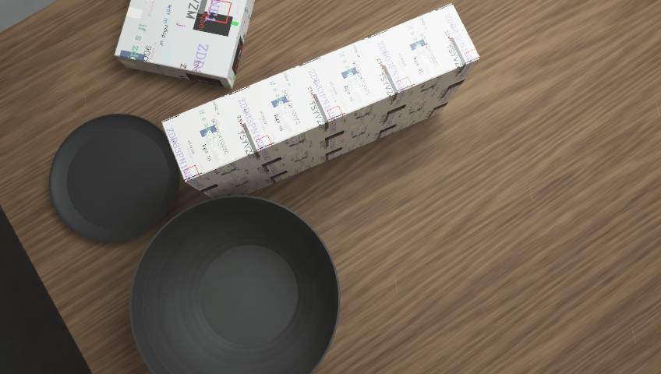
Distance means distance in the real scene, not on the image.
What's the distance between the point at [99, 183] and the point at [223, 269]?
Approximately 15.4 cm

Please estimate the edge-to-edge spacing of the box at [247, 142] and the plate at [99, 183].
Approximately 2.4 cm

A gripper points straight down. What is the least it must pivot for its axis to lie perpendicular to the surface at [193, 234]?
Approximately 56 degrees

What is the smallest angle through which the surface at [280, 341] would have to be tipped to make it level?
Approximately 37 degrees

